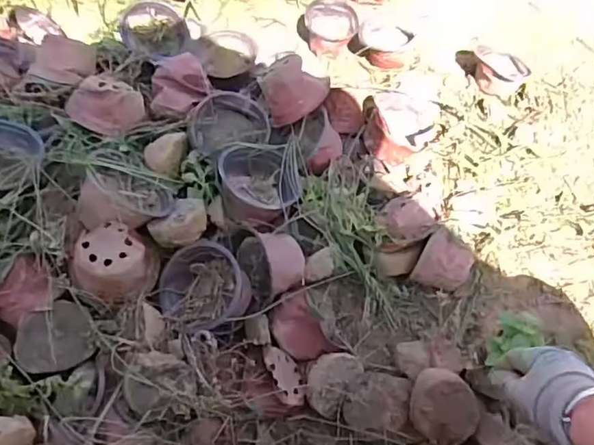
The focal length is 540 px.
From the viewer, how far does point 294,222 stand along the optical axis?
2.299 ft

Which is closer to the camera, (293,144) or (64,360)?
(64,360)

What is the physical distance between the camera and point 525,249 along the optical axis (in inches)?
30.53

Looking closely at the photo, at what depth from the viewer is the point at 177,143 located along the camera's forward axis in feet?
2.348

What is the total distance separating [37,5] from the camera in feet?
3.774

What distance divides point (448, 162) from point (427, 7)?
41.8 centimetres

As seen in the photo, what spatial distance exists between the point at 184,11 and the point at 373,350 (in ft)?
2.532

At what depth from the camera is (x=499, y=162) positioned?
84.6 centimetres

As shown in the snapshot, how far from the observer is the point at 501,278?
747 mm

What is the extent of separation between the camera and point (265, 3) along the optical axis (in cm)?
113.2

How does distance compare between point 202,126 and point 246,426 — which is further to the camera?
point 202,126

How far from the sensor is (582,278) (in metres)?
0.748

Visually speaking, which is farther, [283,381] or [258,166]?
[258,166]

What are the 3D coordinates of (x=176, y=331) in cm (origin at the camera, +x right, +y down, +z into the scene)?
(-13.9, 12.6, 63.1)

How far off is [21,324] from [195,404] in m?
0.200

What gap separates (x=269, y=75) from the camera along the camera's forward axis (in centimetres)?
73.9

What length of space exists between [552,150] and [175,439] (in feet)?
2.322

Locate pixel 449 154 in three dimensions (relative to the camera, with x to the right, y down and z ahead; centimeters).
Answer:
(24.4, -10.9, 85.8)

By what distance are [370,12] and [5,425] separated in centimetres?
94.6

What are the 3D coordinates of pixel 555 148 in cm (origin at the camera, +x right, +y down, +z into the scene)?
(42.4, -12.2, 87.4)

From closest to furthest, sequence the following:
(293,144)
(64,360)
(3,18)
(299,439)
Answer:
(64,360), (299,439), (293,144), (3,18)

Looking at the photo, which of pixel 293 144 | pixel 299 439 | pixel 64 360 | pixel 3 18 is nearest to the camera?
pixel 64 360

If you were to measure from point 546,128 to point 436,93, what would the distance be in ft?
0.628
